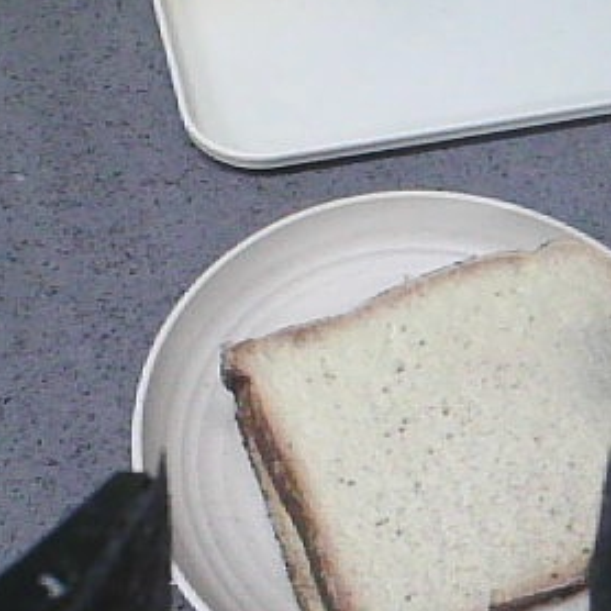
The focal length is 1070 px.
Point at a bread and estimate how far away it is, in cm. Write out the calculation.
Position in the image: (431, 431)
Edges: (424, 275), (539, 598)
Span in the image = √((539 - 424)² + (598 - 275)²) = 343 px
True span ≈ 11.6 cm
Depth = focal length · true span / span in the image = 1070 · 11.6 / 343 = 36.2 cm
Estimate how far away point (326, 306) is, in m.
0.406
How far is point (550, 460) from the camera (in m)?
0.346
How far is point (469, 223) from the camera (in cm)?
41.2
